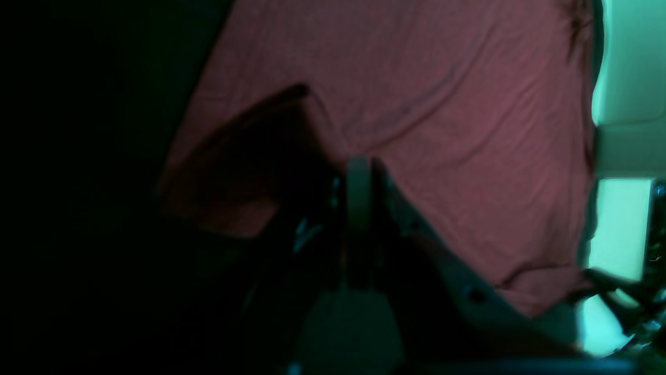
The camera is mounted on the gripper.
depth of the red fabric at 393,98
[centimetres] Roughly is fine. about 23 cm
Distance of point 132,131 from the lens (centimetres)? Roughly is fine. about 13 cm
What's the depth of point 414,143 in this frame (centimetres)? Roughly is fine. about 24 cm
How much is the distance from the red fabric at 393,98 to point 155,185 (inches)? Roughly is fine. about 6 in
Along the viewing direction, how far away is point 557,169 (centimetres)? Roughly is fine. about 46 cm
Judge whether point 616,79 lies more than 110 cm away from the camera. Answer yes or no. no
